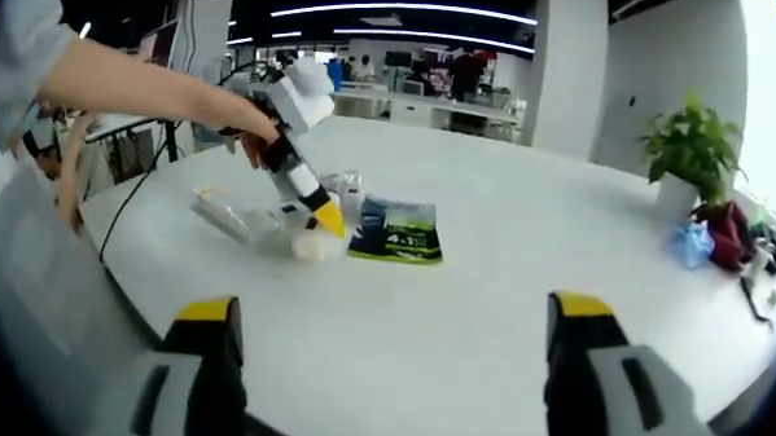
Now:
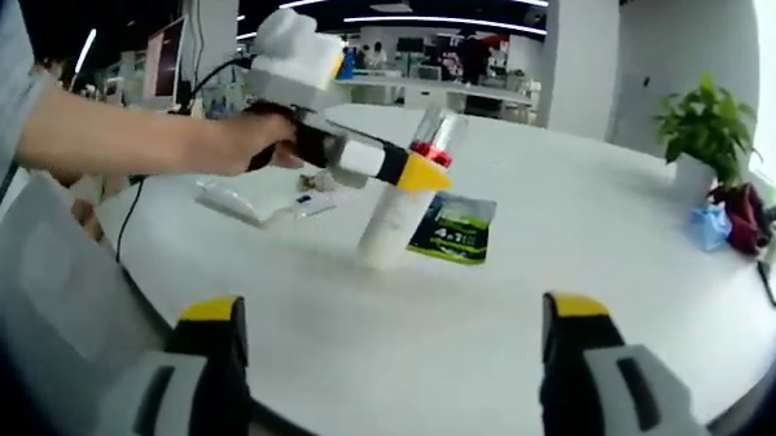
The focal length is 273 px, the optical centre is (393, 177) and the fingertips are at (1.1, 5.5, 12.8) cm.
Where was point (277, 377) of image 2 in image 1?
[263, 379]
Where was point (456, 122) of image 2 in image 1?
[440, 137]
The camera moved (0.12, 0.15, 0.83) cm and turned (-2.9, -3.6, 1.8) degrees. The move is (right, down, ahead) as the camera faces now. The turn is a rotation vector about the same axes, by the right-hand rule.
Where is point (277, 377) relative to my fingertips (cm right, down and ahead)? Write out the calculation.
Match in image 1: (263, 379)
Lens distortion: too large to triangulate
Estimated depth: about 14.9 cm
Right of the camera: about -8.7 cm
Down from the camera: about 15.0 cm
From the fingertips = (right, down, depth) - fingertips = (-8.7, 15.0, 14.9) - (1.1, 5.5, 12.8) = (-9.8, 9.5, 2.1) cm
If I closed now, would that point be between the fingertips? no
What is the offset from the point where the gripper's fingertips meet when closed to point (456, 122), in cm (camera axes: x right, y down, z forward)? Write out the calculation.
Match in image 1: (440, 137)
Lens distortion: small
Corrected for the turn = (440, 137) rotated by (2.9, 3.6, -1.8) degrees = (457, 120)
Parallax in y = 120 - 122 = -2 px, too small to triangulate
Estimated depth: about 23.9 cm
Right of the camera: about 5.7 cm
Down from the camera: about -5.0 cm
From the fingertips = (right, down, depth) - fingertips = (5.7, -5.0, 23.9) - (1.1, 5.5, 12.8) = (4.6, -10.5, 11.1) cm
If I closed now, would that point be between the fingertips? no
